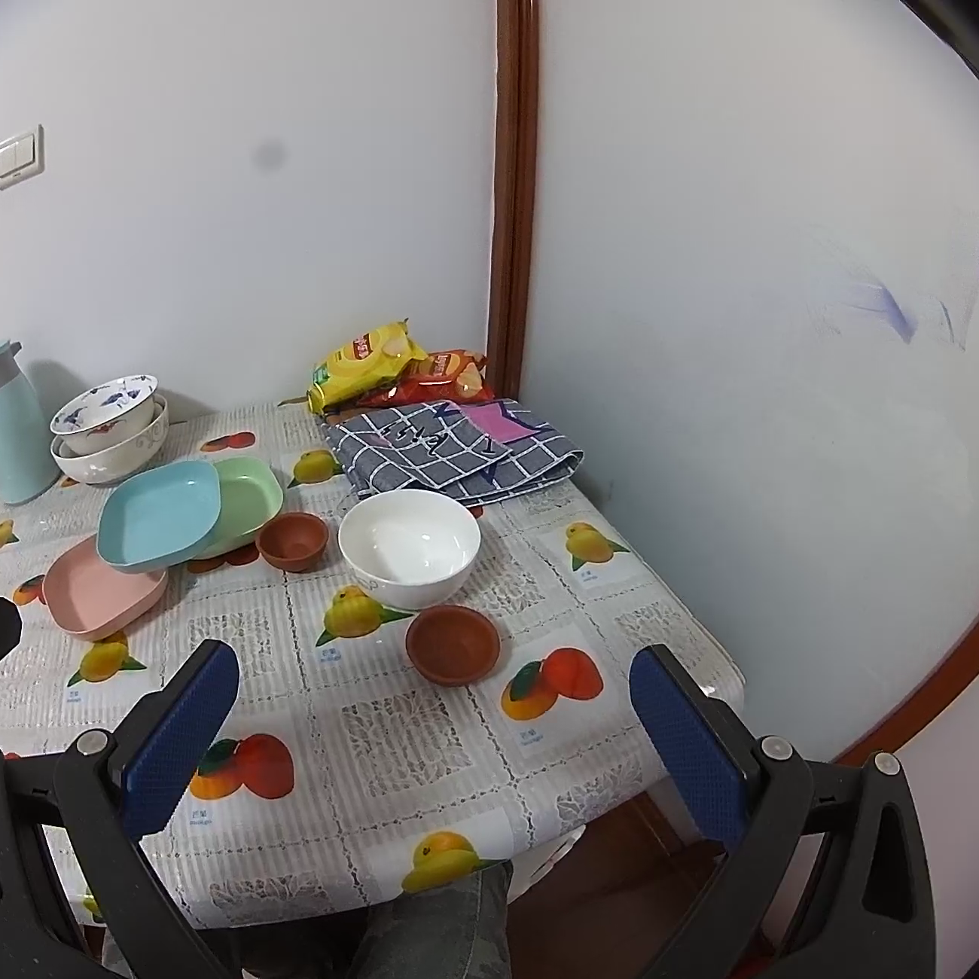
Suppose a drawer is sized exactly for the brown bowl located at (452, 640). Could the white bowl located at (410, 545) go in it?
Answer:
No.
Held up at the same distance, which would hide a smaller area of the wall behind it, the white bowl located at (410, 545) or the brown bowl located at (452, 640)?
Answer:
The brown bowl.
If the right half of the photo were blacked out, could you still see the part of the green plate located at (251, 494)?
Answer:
Yes.
